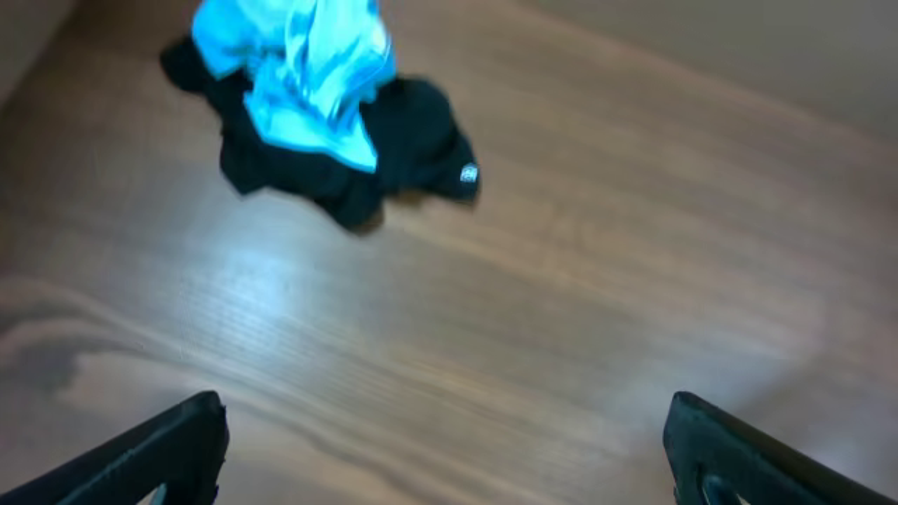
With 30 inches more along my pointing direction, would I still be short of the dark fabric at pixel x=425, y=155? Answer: No.
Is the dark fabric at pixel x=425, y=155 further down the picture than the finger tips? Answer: No.
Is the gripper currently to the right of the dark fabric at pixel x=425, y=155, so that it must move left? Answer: Yes.
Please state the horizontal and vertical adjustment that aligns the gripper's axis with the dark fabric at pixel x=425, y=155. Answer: 1.1 inches left, 2.1 inches down.
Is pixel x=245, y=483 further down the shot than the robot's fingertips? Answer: Yes.
